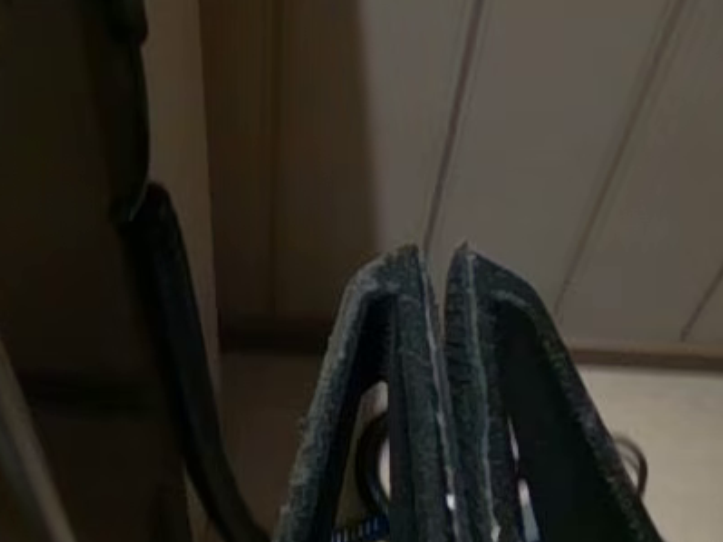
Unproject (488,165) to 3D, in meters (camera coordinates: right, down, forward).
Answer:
(0.099, -0.083, 0.937)

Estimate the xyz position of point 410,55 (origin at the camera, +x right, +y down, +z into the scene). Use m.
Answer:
(0.033, -0.150, 0.825)

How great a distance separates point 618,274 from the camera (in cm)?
106.7

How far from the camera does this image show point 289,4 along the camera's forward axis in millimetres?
783

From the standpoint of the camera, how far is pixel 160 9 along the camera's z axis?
555 millimetres

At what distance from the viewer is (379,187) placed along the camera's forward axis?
964mm

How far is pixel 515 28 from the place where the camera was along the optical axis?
79.9cm

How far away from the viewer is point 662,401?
3.691 feet

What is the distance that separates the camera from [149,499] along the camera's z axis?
110.9cm

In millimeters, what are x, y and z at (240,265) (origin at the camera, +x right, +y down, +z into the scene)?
(-113, -5, 1078)

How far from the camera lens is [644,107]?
86.7 centimetres

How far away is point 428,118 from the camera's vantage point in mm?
887
